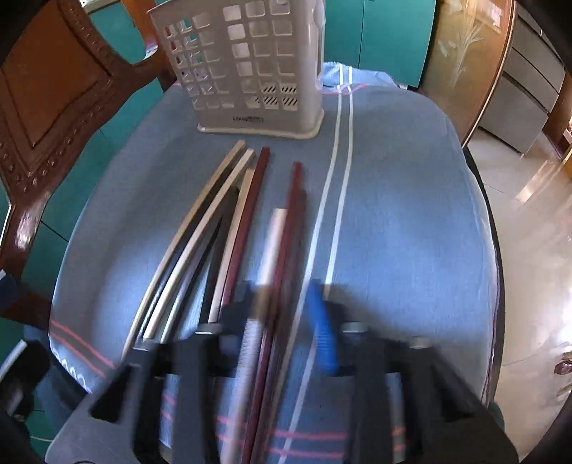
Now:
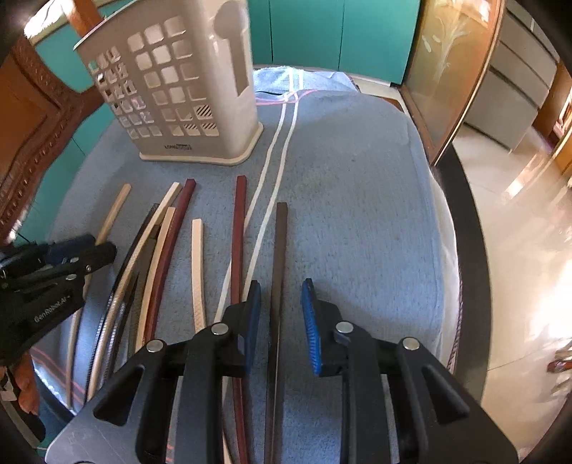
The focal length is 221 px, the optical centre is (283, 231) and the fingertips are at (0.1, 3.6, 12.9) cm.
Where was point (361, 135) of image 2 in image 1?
[412, 124]
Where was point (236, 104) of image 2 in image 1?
[316, 84]
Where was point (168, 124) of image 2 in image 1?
[245, 95]
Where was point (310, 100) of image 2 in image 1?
[362, 93]
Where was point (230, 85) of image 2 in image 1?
[314, 66]
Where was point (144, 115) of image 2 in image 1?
[219, 85]
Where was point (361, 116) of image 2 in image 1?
[409, 109]
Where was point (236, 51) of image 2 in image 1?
[319, 39]
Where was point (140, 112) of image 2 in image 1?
[216, 81]
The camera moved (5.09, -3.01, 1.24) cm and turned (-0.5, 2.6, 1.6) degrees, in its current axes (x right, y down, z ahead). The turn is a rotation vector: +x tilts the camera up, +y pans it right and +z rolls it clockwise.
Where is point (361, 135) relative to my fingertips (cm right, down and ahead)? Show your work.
In image 1: (412, 124)
Lens distortion: too large to triangulate
Estimated depth ≈ 16.5 cm
Right of the camera ≈ 6.7 cm
Down from the camera ≈ -8.1 cm
Offset = (right, down, depth) - fingertips = (6.7, -8.1, 16.5) - (0.1, 3.6, 12.9) = (6.6, -11.7, 3.6) cm
Would closing now pinch that exact spot? no
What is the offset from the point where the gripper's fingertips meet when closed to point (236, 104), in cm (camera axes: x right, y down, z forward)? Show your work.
In image 1: (316, 84)
Lens distortion: too large to triangulate
Estimated depth ≈ 14.1 cm
Right of the camera ≈ -3.4 cm
Down from the camera ≈ -9.5 cm
Offset = (right, down, depth) - fingertips = (-3.4, -9.5, 14.1) - (0.1, 3.6, 12.9) = (-3.5, -13.1, 1.2) cm
Would closing now pinch that exact spot? no
